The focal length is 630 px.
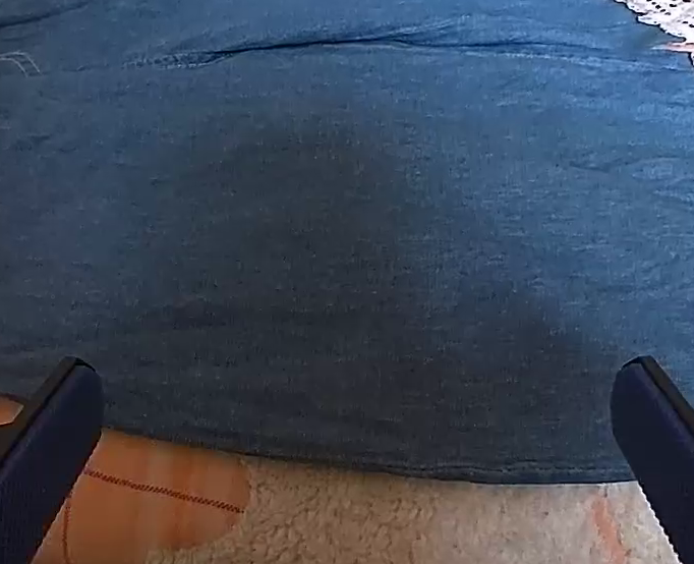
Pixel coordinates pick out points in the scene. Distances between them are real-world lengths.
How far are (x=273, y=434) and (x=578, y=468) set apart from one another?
0.281 ft

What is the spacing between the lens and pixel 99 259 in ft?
0.679

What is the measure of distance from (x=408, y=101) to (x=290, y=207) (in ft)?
0.243

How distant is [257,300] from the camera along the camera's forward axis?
0.195m

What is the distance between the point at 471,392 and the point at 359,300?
0.045 meters

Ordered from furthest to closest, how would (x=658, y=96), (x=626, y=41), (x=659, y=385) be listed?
(x=626, y=41)
(x=658, y=96)
(x=659, y=385)

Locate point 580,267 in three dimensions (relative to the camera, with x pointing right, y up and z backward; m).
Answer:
(0.076, 0.003, -0.194)

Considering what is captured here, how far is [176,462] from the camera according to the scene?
177 mm

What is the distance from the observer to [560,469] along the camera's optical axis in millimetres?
163

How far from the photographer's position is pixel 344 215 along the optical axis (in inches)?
8.38

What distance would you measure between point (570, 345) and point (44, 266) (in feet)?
0.584

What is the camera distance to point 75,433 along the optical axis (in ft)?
0.329

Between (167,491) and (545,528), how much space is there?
110 mm

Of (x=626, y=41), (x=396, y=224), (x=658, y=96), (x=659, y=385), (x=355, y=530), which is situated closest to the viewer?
(x=659, y=385)

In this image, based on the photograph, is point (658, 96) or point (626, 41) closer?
point (658, 96)

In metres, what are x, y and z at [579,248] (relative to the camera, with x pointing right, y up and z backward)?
(0.077, 0.010, -0.198)

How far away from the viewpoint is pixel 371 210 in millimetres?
214

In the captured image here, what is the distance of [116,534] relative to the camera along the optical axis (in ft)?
0.561

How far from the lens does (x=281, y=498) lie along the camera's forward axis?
17.2 cm

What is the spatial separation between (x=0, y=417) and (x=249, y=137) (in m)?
0.141

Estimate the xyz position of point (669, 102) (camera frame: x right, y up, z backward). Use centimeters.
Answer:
(14.2, 7.5, -24.1)

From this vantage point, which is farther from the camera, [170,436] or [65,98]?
[65,98]
